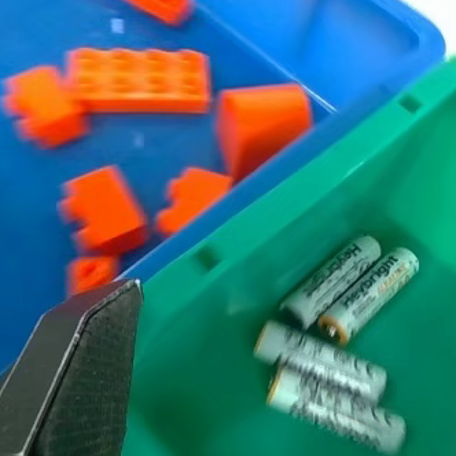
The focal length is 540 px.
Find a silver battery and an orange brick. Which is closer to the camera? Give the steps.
Silver battery: at (394, 269), depth ≈ 21.6 cm
Orange brick: at (117, 80), depth ≈ 24.0 cm
Depths: 21.6 < 24.0
Answer: silver battery
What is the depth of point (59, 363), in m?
0.066
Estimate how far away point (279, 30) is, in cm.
25.4
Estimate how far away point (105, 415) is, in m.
0.077
